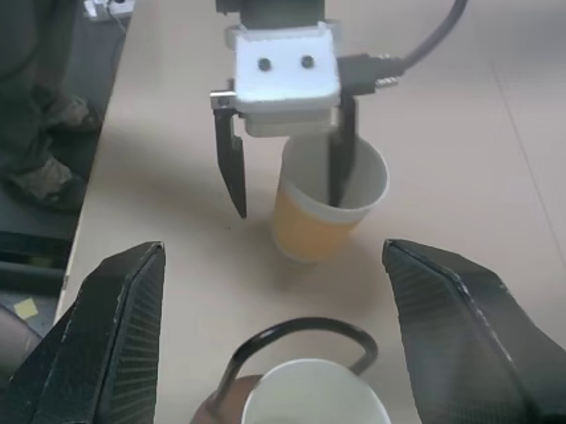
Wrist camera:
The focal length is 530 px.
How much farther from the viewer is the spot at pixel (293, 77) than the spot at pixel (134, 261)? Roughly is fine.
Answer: approx. 16 centimeters
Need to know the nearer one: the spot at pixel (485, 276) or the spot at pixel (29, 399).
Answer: the spot at pixel (29, 399)
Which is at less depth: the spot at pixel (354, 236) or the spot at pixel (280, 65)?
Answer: the spot at pixel (280, 65)
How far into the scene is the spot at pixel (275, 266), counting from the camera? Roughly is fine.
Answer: approx. 38 centimeters
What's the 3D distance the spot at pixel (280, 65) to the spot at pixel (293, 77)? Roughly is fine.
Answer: approx. 1 centimeter
